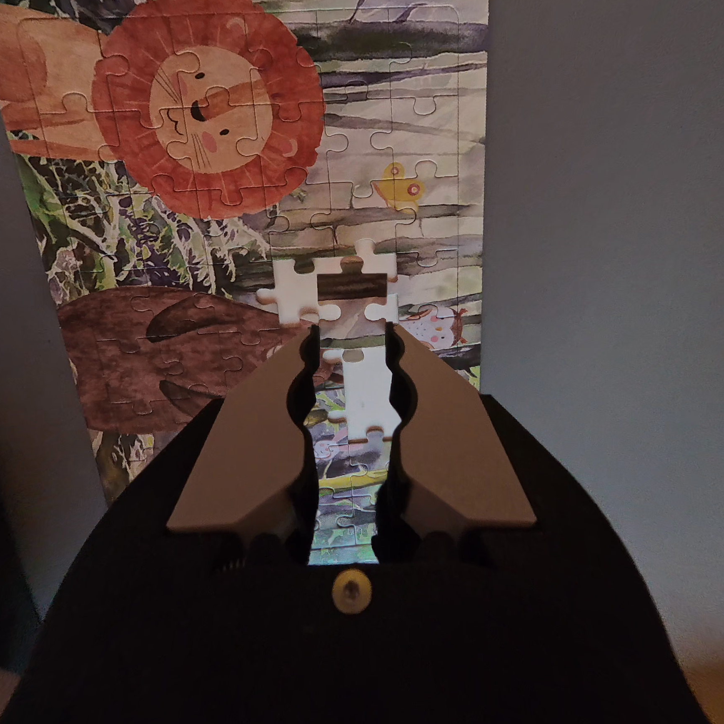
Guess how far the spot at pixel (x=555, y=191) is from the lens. 16.7 centimeters
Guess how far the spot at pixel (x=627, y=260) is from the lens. 17.7 centimeters
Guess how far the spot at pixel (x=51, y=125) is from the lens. 14.7 centimeters
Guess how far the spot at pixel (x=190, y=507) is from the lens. 6.6 centimeters
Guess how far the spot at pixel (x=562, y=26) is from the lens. 15.1 centimeters
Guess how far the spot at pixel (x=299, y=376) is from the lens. 10.2 centimeters
